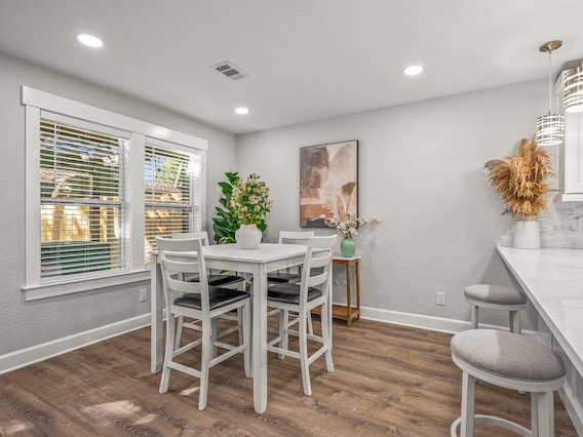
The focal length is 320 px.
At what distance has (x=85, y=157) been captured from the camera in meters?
3.10

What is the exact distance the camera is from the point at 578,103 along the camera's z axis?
5.40ft

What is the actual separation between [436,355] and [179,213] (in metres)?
3.23

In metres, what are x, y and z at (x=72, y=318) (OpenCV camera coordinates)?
(-1.99, 0.91, 2.95)

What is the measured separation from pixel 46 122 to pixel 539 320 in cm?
447

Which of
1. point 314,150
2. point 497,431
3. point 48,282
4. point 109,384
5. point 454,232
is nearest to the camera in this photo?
point 497,431

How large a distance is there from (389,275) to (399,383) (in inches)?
58.7

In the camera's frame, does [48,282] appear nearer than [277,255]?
No

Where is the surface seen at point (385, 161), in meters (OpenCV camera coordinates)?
(1.09, -0.66, 3.70)

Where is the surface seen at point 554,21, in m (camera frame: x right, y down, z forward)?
(1.70, -1.28, 2.06)

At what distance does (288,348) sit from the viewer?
9.68 ft

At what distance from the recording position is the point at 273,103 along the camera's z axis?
359 centimetres

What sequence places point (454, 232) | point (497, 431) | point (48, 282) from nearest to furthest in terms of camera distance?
point (497, 431)
point (48, 282)
point (454, 232)

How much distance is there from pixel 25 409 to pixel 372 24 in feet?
10.8

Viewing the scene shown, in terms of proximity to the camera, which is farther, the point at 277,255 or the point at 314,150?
the point at 314,150

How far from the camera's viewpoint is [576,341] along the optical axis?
754 mm

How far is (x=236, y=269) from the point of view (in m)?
2.09

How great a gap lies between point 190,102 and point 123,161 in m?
0.96

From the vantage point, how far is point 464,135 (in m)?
3.25

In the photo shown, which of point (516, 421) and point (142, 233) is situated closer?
point (516, 421)

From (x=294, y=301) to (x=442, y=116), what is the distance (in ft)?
8.35

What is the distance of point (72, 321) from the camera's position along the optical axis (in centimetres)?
295

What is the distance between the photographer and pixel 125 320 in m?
3.37
